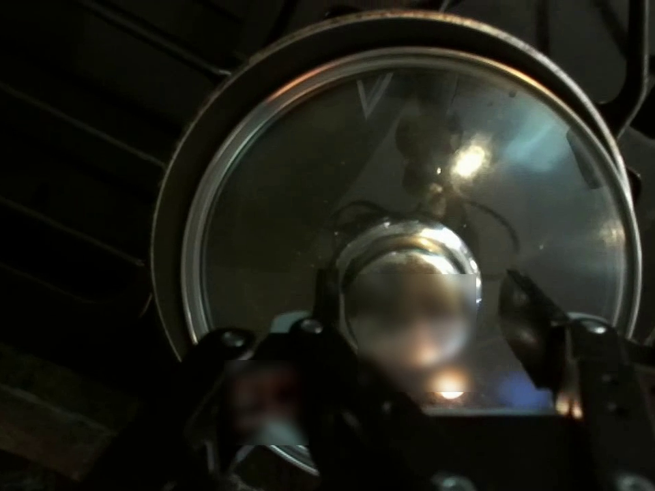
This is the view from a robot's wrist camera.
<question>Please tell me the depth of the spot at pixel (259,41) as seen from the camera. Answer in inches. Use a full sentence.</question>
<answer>Looking through the camera, the spot at pixel (259,41) is about 9.8 inches away.</answer>
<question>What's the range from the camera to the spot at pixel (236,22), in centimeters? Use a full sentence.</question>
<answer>Measured from the camera, the spot at pixel (236,22) is 25.5 centimeters away.</answer>
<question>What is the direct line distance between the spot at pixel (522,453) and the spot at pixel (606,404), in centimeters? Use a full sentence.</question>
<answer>Taking depth into account, the spot at pixel (522,453) and the spot at pixel (606,404) are 1.8 centimeters apart.</answer>
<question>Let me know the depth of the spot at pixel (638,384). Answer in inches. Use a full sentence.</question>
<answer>Measured from the camera, the spot at pixel (638,384) is 3.7 inches away.</answer>
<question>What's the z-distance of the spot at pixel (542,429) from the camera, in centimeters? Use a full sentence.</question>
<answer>In this image, the depth of the spot at pixel (542,429) is roughly 9.1 centimeters.</answer>
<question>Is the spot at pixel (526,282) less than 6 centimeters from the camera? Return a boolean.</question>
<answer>False</answer>
